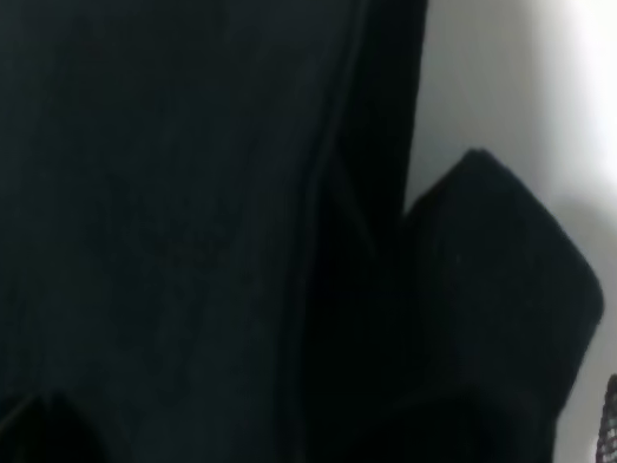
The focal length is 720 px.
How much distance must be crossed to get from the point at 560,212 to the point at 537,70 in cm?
3.1

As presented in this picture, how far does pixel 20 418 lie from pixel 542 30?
0.12 metres

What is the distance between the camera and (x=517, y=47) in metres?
0.15

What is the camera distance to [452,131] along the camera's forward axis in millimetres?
160

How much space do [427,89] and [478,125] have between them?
0.045 feet

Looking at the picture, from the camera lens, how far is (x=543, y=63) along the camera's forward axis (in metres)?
0.15

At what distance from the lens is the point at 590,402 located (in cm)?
15.9

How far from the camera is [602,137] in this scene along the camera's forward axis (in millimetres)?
152

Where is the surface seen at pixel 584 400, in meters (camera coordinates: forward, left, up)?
(0.160, -0.061, -0.038)

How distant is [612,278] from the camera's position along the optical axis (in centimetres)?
15.5

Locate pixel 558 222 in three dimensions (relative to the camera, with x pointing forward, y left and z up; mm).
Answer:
(157, -54, 2)

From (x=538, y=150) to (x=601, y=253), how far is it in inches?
1.01

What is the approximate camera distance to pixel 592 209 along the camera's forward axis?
154 mm

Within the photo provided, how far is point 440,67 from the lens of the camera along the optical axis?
159mm

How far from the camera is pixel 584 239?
15.6cm

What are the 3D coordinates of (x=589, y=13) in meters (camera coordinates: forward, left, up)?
(0.150, -0.058, 0.045)

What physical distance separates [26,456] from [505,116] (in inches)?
4.49
